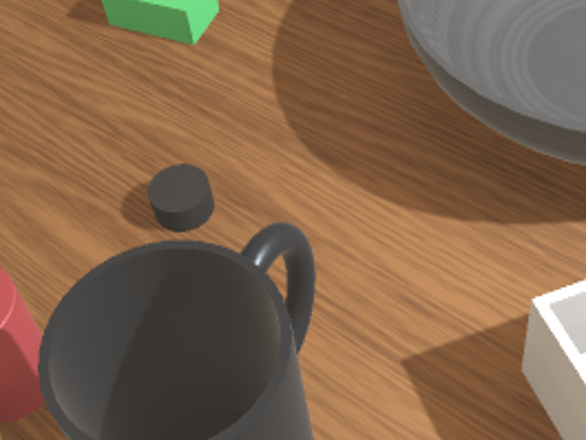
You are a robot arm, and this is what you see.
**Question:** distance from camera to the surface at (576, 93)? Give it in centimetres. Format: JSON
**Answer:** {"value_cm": 44.1}

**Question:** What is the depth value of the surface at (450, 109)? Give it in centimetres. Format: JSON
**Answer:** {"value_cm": 44.9}

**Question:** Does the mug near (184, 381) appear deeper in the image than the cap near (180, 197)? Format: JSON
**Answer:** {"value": false}

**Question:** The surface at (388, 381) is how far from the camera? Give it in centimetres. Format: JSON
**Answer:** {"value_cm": 36.9}

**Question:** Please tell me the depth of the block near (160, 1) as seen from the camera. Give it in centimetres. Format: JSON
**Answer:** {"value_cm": 48.4}

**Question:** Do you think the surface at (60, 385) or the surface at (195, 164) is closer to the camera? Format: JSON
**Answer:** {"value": "surface at (60, 385)"}

